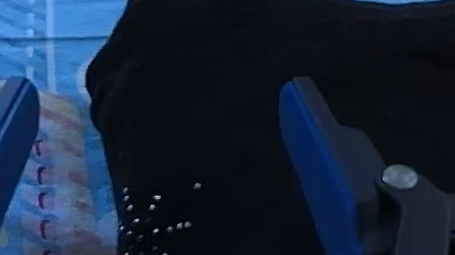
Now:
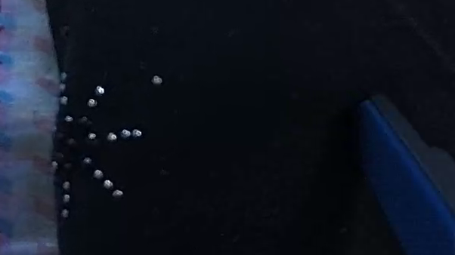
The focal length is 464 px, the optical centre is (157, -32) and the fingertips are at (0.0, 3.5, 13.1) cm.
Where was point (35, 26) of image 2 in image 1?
[68, 164]
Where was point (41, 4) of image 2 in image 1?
[74, 145]
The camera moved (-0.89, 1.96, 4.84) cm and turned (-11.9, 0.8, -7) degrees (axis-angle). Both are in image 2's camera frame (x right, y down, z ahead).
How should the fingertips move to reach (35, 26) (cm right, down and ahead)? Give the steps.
Match in image 1: (68, 164)
Lens distortion: too large to triangulate
Depth ~ 13.6 cm
Right of the camera ~ -3.7 cm
Down from the camera ~ 1.8 cm
From the fingertips = (right, down, depth) - fingertips = (-3.7, 1.8, 13.6) - (0.0, 3.5, 13.1) = (-3.7, -1.7, 0.5) cm
Between the fingers? maybe
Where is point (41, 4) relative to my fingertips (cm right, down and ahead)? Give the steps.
Match in image 1: (74, 145)
Lens distortion: too large to triangulate
Depth ~ 14.1 cm
Right of the camera = (x - centre x) * depth / focal length = (41 - 157) * 14.1 / 464 = -3.5 cm
Down from the camera = (y - centre y) * depth / focal length = (4 - (-32)) * 14.1 / 464 = 1.1 cm
From the fingertips = (right, down, depth) - fingertips = (-3.5, 1.1, 14.1) - (0.0, 3.5, 13.1) = (-3.5, -2.4, 1.0) cm
Between the fingers? no
